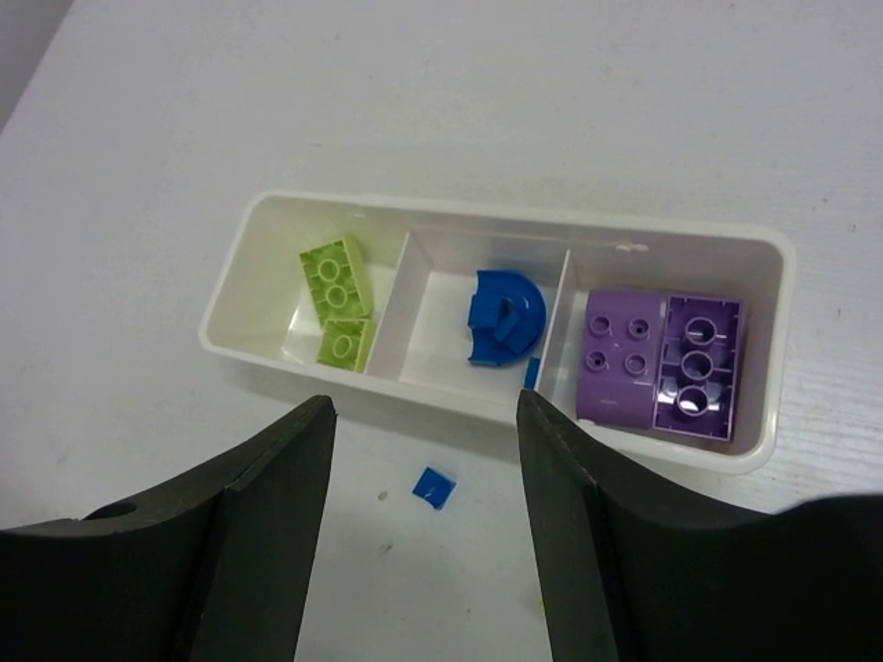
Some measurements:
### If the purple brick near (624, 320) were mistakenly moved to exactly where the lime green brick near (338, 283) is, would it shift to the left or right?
left

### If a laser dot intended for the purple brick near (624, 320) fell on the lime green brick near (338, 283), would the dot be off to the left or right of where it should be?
left

